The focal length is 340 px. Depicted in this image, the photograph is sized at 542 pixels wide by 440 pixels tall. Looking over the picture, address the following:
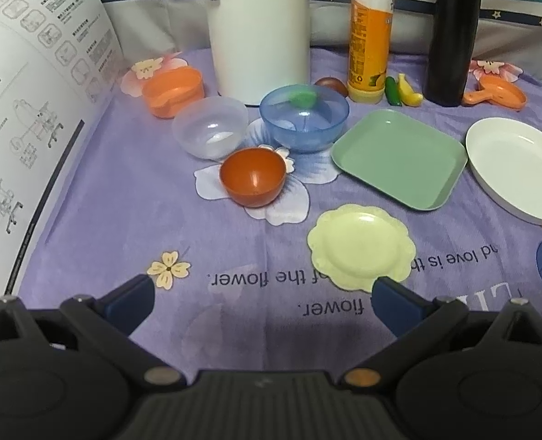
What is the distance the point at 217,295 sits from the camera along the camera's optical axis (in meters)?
0.283

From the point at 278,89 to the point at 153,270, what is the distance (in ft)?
0.862

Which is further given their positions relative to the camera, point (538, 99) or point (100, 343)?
point (538, 99)

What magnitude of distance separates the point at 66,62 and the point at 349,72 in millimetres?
425

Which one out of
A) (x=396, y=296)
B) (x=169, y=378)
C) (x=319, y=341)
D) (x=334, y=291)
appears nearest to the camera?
(x=169, y=378)

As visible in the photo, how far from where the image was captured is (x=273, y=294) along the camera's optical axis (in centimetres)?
28.0

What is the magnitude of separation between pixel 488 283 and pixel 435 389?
26.7 centimetres

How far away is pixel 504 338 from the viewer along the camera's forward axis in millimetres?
71

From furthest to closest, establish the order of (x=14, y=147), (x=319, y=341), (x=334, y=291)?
(x=14, y=147), (x=334, y=291), (x=319, y=341)

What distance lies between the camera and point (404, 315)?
0.113m

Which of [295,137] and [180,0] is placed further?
[180,0]

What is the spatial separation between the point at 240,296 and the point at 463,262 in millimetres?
208

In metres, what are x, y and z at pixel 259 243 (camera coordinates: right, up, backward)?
(-0.011, -0.021, -0.314)

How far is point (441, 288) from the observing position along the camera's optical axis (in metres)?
0.270

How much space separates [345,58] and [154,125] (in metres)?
0.336

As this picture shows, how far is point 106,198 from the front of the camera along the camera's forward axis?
362mm

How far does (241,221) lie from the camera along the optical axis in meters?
0.331

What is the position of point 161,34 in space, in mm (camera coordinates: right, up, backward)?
(-205, 344, -544)

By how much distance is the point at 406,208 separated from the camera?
1.080 feet

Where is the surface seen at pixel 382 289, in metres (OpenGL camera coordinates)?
(0.046, -0.029, -0.133)

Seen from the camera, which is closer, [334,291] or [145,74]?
[334,291]

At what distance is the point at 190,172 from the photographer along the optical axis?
0.381 meters

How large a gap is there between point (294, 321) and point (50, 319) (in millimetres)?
209
